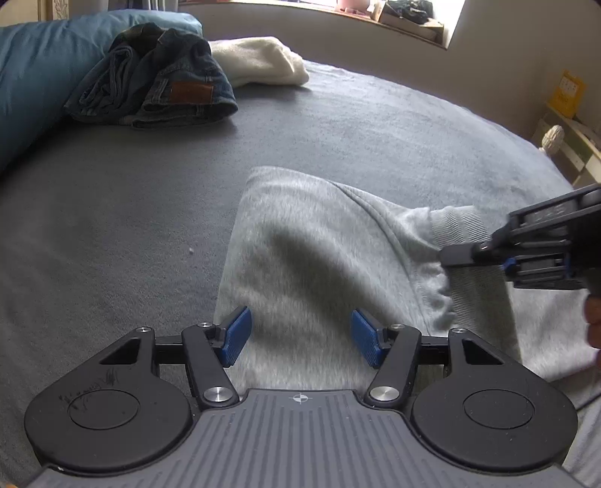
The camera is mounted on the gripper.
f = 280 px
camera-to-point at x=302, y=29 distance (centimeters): 100.9
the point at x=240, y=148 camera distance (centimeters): 34.8
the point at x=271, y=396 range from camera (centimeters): 6.5
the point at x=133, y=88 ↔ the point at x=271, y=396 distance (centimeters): 47.1
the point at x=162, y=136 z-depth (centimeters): 34.5
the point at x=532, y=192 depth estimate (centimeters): 46.1
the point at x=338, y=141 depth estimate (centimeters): 39.3
